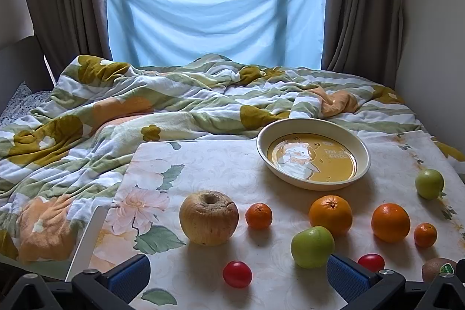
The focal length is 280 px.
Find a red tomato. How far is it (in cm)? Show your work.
Position in the image: (237, 275)
Edges: (227, 264), (248, 285)
Size in the image = √((248 − 227)² + (285 − 264)²) = 30 px
Actual size ≈ 3.3 cm
Depth = focal length × actual size / size in the image = 280 × 3.3 / 30 = 30.8 cm
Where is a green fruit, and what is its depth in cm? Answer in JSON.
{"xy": [430, 181], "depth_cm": 37.7}
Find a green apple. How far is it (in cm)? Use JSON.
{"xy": [313, 245], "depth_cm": 29.7}
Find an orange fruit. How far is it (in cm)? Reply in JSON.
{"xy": [391, 223], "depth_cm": 32.2}
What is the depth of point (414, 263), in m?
0.313
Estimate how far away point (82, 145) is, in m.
0.875
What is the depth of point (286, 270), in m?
0.320
